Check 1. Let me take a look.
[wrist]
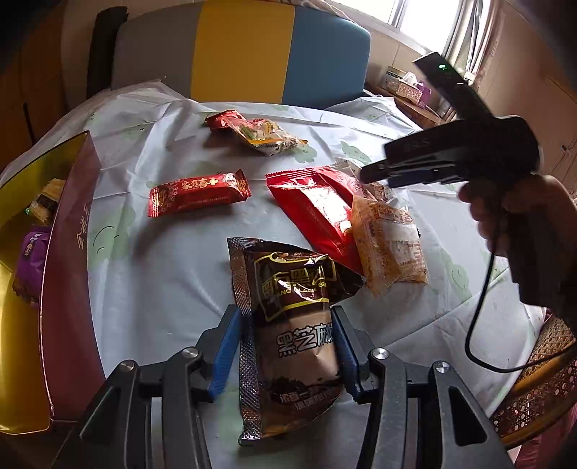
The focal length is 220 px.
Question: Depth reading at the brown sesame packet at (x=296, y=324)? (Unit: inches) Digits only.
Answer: 3.8

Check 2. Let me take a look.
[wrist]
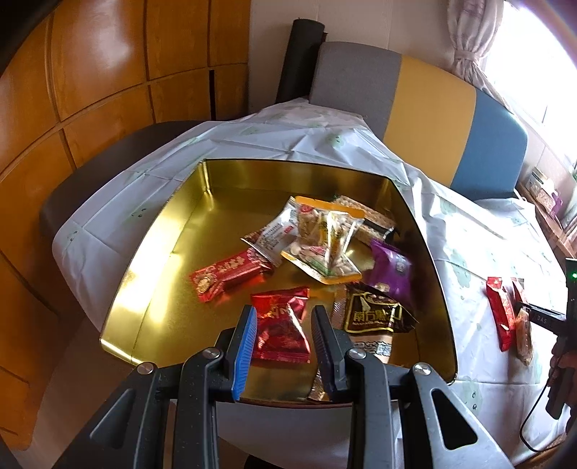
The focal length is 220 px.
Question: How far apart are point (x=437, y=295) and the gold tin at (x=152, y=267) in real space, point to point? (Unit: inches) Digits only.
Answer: 10.8

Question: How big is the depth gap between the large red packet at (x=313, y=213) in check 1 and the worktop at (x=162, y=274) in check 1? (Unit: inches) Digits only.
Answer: 1.7

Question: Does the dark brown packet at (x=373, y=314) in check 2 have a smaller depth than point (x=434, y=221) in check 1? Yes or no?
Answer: yes

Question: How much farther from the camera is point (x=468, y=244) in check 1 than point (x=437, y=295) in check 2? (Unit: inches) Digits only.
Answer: 2.6

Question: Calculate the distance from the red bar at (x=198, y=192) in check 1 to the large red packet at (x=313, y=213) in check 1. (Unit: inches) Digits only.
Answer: 3.6

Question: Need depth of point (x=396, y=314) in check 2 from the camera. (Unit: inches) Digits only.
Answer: 6.1

